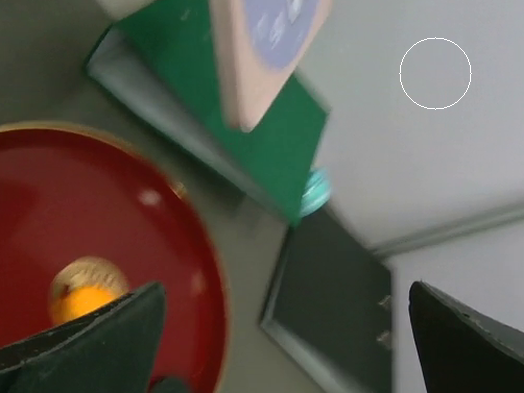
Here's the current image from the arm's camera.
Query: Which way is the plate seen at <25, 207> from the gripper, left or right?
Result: Left
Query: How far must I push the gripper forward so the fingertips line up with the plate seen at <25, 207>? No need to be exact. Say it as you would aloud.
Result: Six inches
